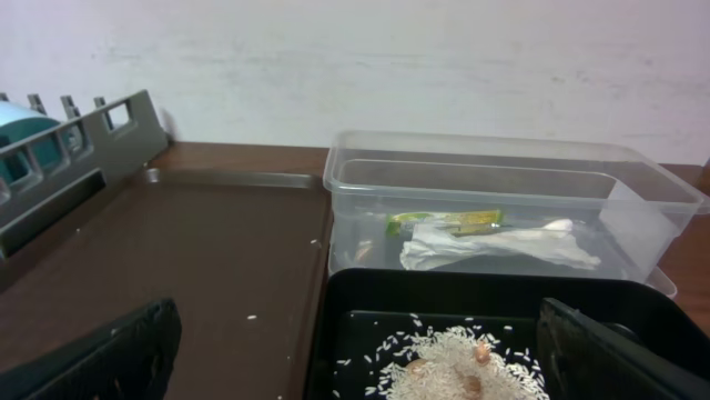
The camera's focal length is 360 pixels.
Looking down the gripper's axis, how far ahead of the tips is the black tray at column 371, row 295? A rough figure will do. 17cm
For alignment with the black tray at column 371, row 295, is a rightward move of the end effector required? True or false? true
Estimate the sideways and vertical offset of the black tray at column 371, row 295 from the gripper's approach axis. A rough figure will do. 2cm to the right / 13cm down
